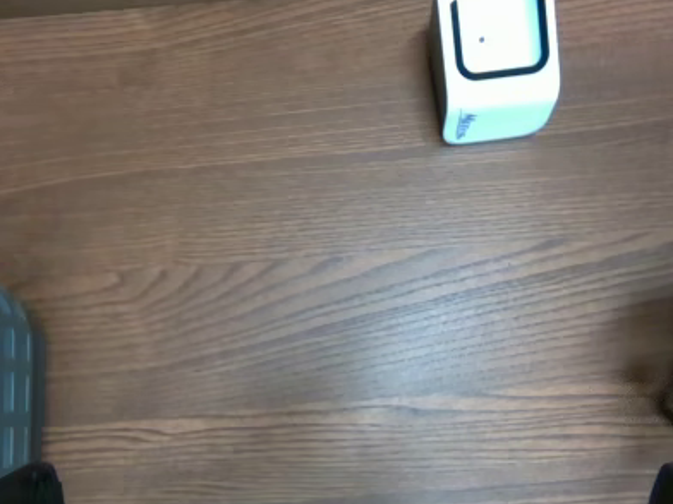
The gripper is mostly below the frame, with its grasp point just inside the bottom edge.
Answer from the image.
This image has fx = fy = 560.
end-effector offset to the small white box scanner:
0.11 meters right, 0.08 meters up, 0.40 meters forward.
